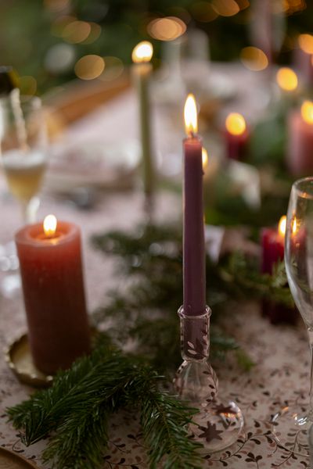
**Question:** camera to the blurred green taper candle seen at (144, 109) distance pls
I need it in m. Roughly is fine. Digits only.
**Answer:** 1.28

**Question:** camera to the clear glass candlestick holder distance pls
I need it in m. Roughly is fine. Digits only.
**Answer:** 0.98

**Question:** camera to the purple taper candle seen at (192, 216) distance pls
I need it in m. Roughly is fine. Digits only.
**Answer:** 0.91

